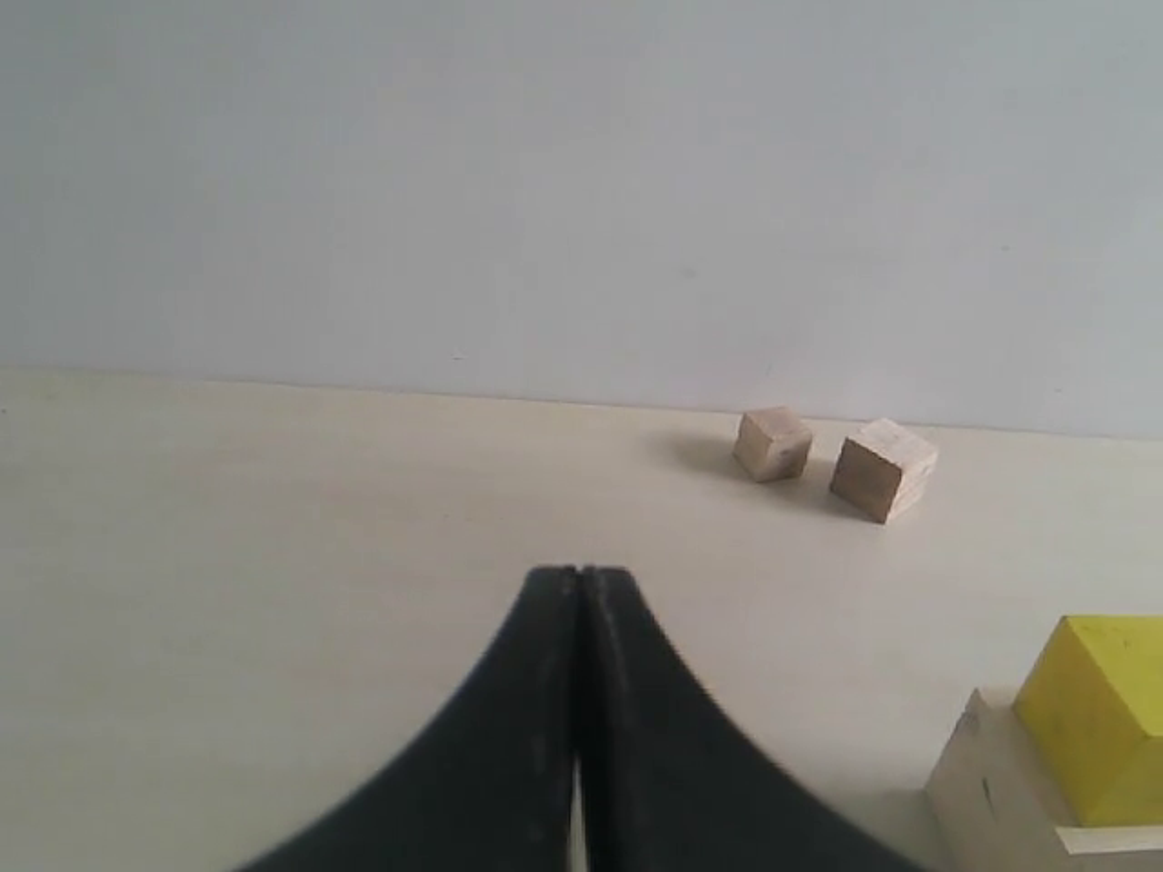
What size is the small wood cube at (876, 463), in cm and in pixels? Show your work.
Real size ≈ 7.2 cm
Opposite edges: (845, 443), (922, 495)
Apparent size = √((922 - 845)² + (495 - 443)²) = 93 px
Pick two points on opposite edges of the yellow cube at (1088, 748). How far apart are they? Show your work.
Real size ≈ 8.2 cm
Opposite edges: (1088, 616), (1088, 825)
Apparent size = 825 - 616 = 209 px
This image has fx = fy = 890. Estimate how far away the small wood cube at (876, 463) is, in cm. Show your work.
Distance = focal length × real size / apparent size = 890 × 7.2 / 93 = 68.9 cm
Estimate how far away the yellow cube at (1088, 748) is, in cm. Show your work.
Distance = focal length × real size / apparent size = 890 × 8.2 / 209 = 34.9 cm
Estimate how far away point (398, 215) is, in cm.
64.3
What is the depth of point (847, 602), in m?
0.574
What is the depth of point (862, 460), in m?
0.648
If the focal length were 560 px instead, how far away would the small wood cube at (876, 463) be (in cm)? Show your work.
Distance = focal length × real size / apparent size = 560 × 7.2 / 93 = 43.4 cm
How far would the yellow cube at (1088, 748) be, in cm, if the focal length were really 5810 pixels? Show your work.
Distance = focal length × real size / apparent size = 5810 × 8.2 / 209 = 228.0 cm
